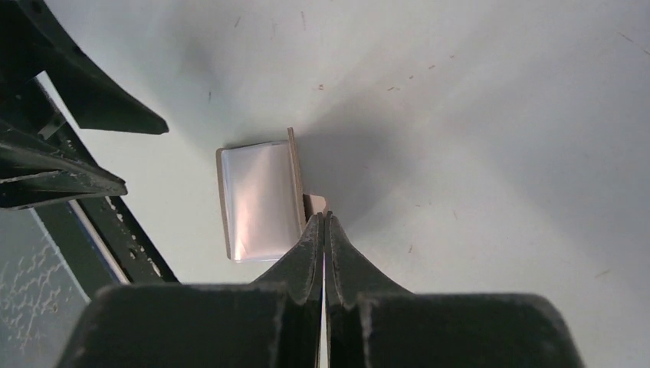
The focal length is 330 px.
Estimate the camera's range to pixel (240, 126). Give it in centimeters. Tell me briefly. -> Approximately 30.1 cm.
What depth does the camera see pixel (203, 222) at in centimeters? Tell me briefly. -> Somewhere near 32.7 cm.
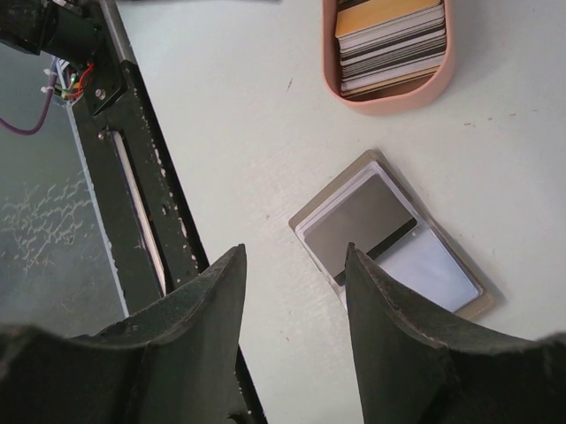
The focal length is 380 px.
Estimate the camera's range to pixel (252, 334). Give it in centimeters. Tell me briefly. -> Approximately 37.9 cm.
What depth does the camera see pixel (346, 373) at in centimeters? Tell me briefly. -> Somewhere near 32.9 cm.
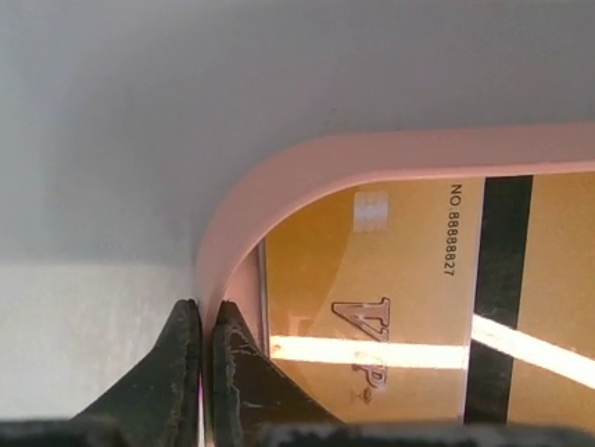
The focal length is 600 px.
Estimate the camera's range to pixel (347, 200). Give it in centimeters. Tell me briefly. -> Approximately 14.4 cm.
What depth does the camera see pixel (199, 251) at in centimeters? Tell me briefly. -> Somewhere near 16.1 cm.
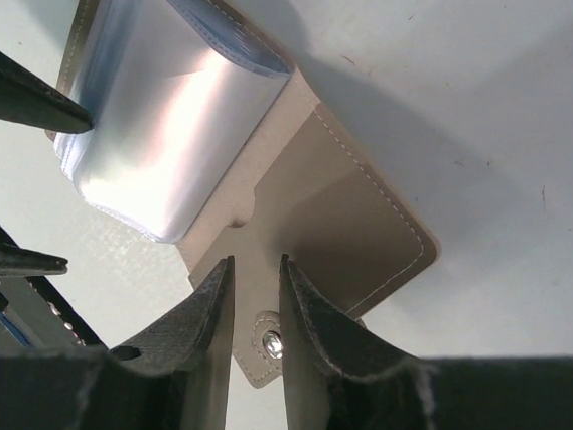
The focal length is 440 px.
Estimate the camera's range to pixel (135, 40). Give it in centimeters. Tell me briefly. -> Approximately 14.3 cm.
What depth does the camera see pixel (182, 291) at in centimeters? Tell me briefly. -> Somewhere near 22.1 cm.
